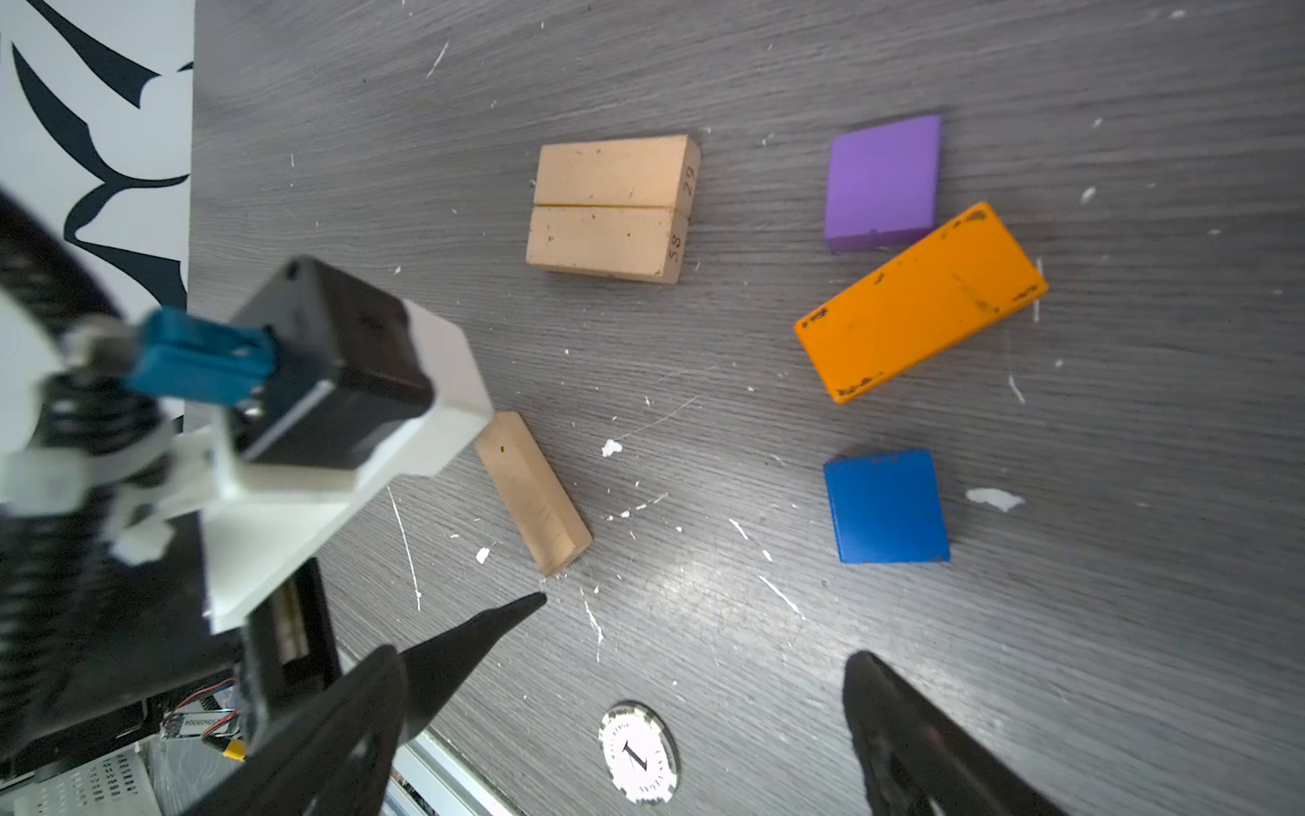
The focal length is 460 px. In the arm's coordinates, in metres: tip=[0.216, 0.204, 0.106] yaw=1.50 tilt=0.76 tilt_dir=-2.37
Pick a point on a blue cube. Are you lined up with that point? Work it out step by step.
Blue cube: pixel (885, 505)
Spot straight below the gripper: (766, 557)
Error right in the image ≈ 0.040 m
Error up in the image ≈ 0.025 m
Image right, in the arm's axes = (cos(yaw), sin(yaw)) = (cos(1.50), sin(1.50)) = (0.071, 0.997)
Image up, in the arm's axes = (-sin(yaw), cos(yaw)) = (-0.997, 0.071)
Move = error right · image right + error up · image up = 0.040 · (0.071, 0.997) + 0.025 · (-0.997, 0.071) = (-0.022, 0.042) m
Goal = tip + move = (0.216, 0.204) + (-0.022, 0.042) = (0.194, 0.246) m
Distance to move = √((-0.022)² + 0.042²) = 0.047 m
Lined up (within 0.02 m)? 0.047 ≥ 0.02, so no
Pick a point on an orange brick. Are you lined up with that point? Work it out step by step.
Orange brick: pixel (921, 300)
Spot straight below the gripper: (766, 557)
Error right in the image ≈ 0.049 m
Error up in the image ≈ 0.081 m
Image right, in the arm's axes = (cos(yaw), sin(yaw)) = (cos(1.50), sin(1.50)) = (0.071, 0.997)
Image up, in the arm's axes = (-sin(yaw), cos(yaw)) = (-0.997, 0.071)
Move = error right · image right + error up · image up = 0.049 · (0.071, 0.997) + 0.081 · (-0.997, 0.071) = (-0.077, 0.055) m
Goal = tip + move = (0.216, 0.204) + (-0.077, 0.055) = (0.139, 0.259) m
Distance to move = √((-0.077)² + 0.055²) = 0.095 m
Lined up (within 0.02 m)? 0.095 ≥ 0.02, so no
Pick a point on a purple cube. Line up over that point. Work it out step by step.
Purple cube: pixel (882, 181)
Spot straight below the gripper: (766, 557)
Error right in the image ≈ 0.040 m
Error up in the image ≈ 0.115 m
Image right, in the arm's axes = (cos(yaw), sin(yaw)) = (cos(1.50), sin(1.50)) = (0.071, 0.997)
Image up, in the arm's axes = (-sin(yaw), cos(yaw)) = (-0.997, 0.071)
Move = error right · image right + error up · image up = 0.040 · (0.071, 0.997) + 0.115 · (-0.997, 0.071) = (-0.112, 0.048) m
Goal = tip + move = (0.216, 0.204) + (-0.112, 0.048) = (0.104, 0.252) m
Distance to move = √((-0.112)² + 0.048²) = 0.122 m
Lined up before the move (within 0.02 m)? 0.122 ≥ 0.02, so no
